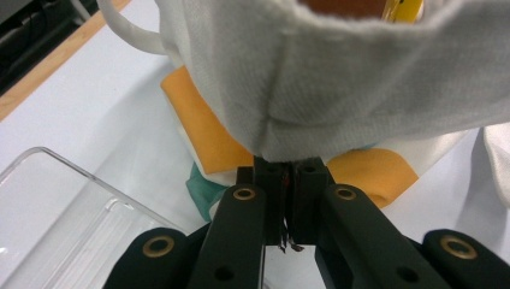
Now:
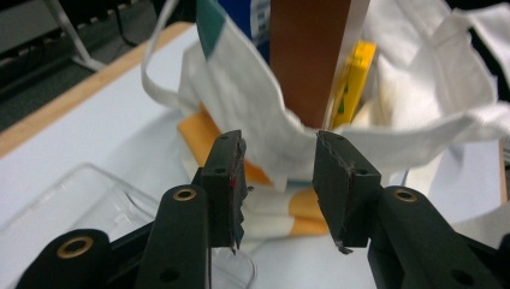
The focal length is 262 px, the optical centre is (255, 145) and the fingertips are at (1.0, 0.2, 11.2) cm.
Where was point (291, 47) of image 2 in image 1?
out of view
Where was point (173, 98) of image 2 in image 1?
[157, 40]
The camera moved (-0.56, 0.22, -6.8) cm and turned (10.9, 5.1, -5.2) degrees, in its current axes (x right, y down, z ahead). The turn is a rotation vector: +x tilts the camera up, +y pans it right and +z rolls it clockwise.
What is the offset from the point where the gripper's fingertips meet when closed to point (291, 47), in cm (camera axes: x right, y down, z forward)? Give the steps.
In image 1: out of view, so can't triangulate
Depth by eye ≈ 17.2 cm
Right of the camera = (x − centre x) × depth ÷ focal length = (291 − 255) × 17.2 ÷ 262 = 2.4 cm
Down from the camera = (y − centre y) × depth ÷ focal length = (47 − 145) × 17.2 ÷ 262 = -6.4 cm
From the fingertips = (right, down, depth) − fingertips = (2.4, -6.4, 17.2) − (1.0, 0.2, 11.2) = (1.4, -6.6, 6.0) cm
Would the fingertips close on that exact spot? no
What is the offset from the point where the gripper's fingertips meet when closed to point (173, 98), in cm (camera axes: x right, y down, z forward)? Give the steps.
In image 1: (157, 40)
Lens distortion: small
Without the rotation = (157, 40) rotated by (-10.9, -5.1, 5.2) degrees = (144, 83)
Parallax in x = 144 − 173 = -29 px
Pixels from centre = 144 − 255 = -111 px
Depth = (focal length × move right − pixels from centre × move ahead) ÷ parallax = (262 × (-0.56) − (-111) × (-6.8)) ÷ (-29) = (-146.72 − 754.8) ÷ (-29) = -901.52 ÷ (-29) = 31.1 cm
Right of the camera = (x − centre x) × depth ÷ focal length = (173 − 255) × 31.1 ÷ 262 = -9.7 cm
Down from the camera = (y − centre y) × depth ÷ focal length = (98 − 145) × 31.1 ÷ 262 = -5.6 cm
From the fingertips = (right, down, depth) − fingertips = (-9.7, -5.6, 31.1) − (1.0, 0.2, 11.2) = (-10.7, -5.8, 19.9) cm
Would the fingertips close on that exact spot? no
